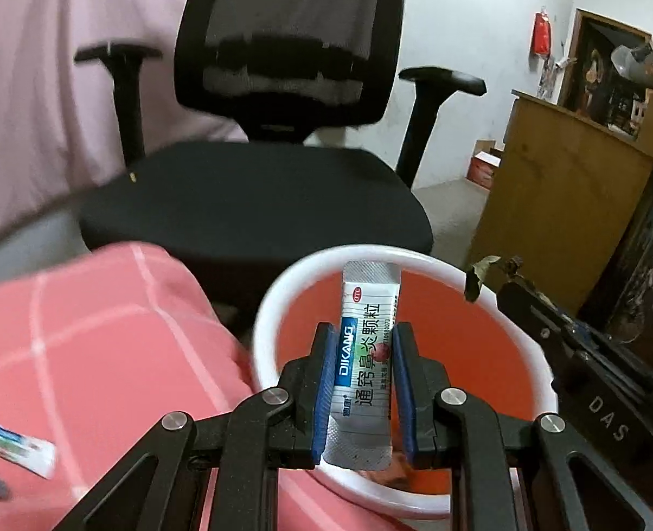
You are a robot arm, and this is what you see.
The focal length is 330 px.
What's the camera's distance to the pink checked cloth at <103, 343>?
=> 17.7 centimetres
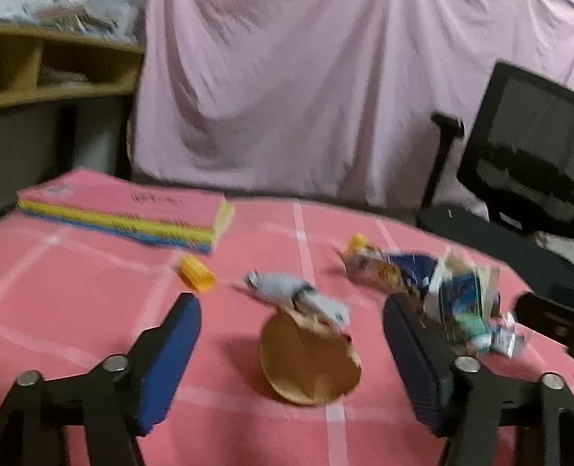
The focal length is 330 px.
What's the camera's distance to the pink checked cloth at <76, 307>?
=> 16.2 centimetres
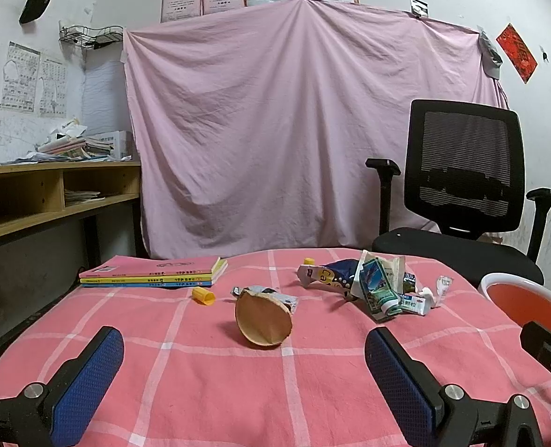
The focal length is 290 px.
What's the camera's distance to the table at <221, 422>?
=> 15.0 centimetres
